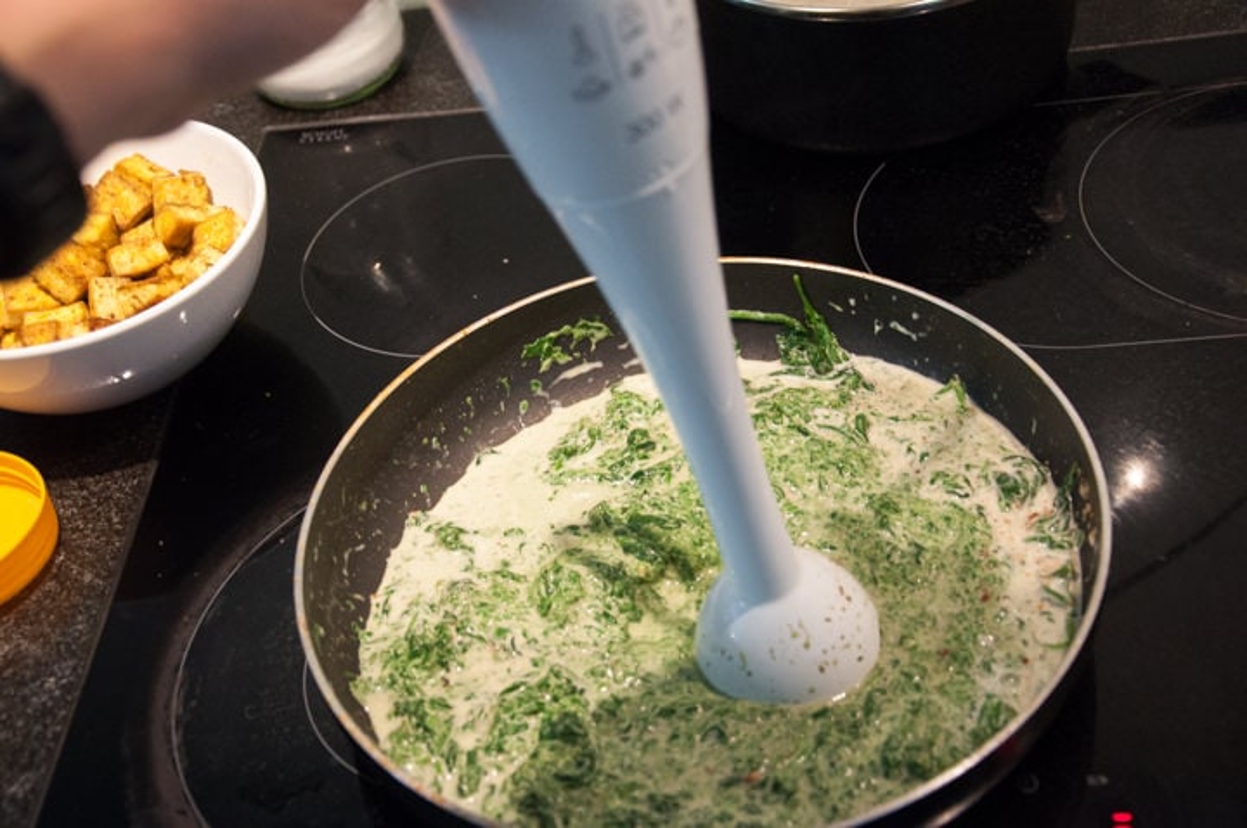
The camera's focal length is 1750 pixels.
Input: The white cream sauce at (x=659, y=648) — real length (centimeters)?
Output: ~24.0 centimetres
